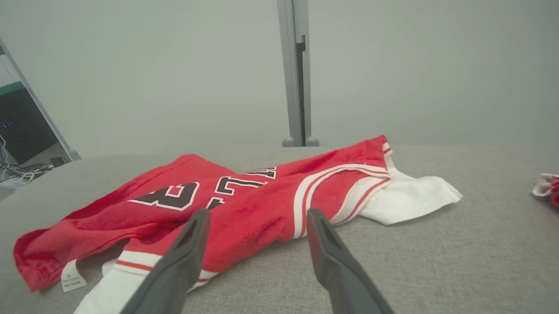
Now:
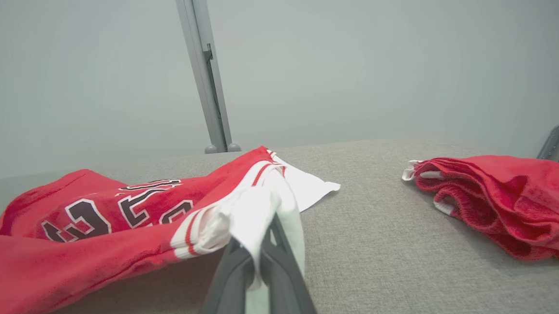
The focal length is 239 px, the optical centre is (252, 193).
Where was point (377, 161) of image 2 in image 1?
[499, 170]
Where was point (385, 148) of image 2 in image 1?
[505, 156]
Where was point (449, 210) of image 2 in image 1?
out of view
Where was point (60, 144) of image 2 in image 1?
[154, 128]
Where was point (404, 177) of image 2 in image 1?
[536, 191]
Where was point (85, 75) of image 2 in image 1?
[183, 65]
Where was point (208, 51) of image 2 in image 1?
[302, 43]
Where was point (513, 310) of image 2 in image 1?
out of view
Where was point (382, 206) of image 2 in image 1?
[512, 221]
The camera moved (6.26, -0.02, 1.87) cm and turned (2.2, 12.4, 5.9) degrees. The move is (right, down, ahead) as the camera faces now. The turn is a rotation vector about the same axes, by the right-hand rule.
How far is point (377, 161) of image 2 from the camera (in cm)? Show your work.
Match in image 1: (499, 170)
Lens distortion: too large to triangulate
Depth by eye ≈ 32.1 cm
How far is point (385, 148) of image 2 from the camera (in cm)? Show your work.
Match in image 1: (505, 156)
Lens distortion: too large to triangulate
Depth by eye ≈ 35.7 cm
